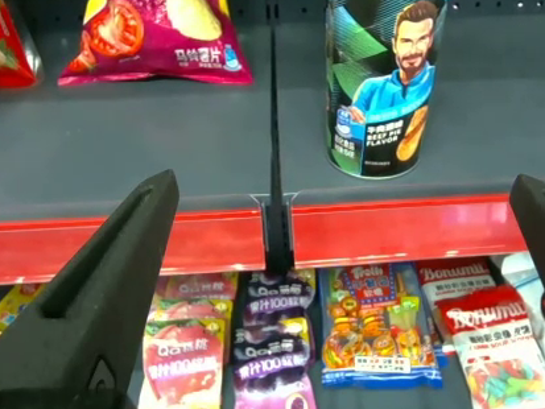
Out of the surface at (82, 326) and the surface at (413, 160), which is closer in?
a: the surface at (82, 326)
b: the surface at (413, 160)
a

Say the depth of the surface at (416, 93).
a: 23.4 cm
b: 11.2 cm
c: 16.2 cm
a

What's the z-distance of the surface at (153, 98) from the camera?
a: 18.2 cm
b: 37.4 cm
b

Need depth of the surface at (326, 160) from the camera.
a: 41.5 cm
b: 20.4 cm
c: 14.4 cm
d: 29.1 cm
d

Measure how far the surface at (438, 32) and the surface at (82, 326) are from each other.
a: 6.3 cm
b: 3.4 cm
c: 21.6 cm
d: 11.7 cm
c

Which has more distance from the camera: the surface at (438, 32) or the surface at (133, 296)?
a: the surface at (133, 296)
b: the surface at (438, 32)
b

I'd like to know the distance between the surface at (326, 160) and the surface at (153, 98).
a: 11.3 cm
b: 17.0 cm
b

